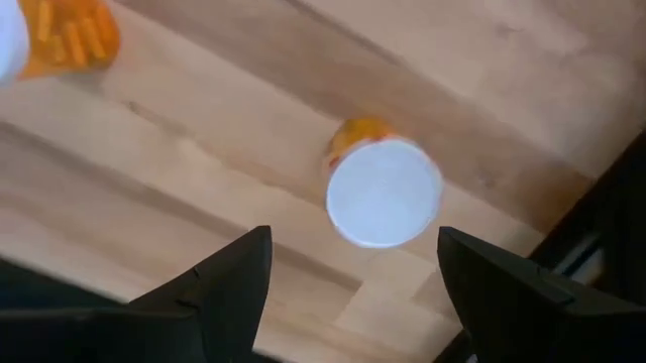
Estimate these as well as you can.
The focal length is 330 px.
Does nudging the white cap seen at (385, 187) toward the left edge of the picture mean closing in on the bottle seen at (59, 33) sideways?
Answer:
Yes.
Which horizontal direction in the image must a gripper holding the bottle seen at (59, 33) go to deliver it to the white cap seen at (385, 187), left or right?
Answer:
Right.
